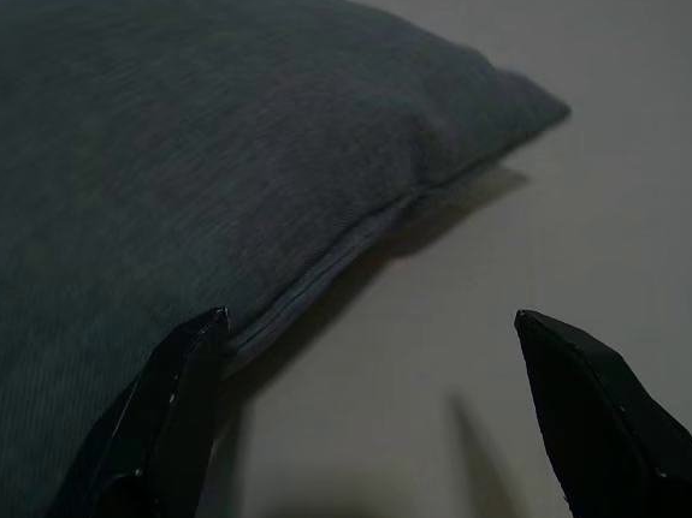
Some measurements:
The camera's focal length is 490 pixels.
sensor-to-surface at <294, 289> distance (inches)	5.8
lens-to-surface at <236, 41> distance (inches)	6.6
range to the surface at <183, 317> (inches)	4.6
more distant: the surface at <432, 115> or the surface at <264, 127>	surface at <432, 115>
range to the surface at <419, 516> (inches)	5.5
the surface at <258, 90> range from camera (inches)	6.0
true distance the surface at <258, 90> to the surface at <236, 41> (inches)	1.1
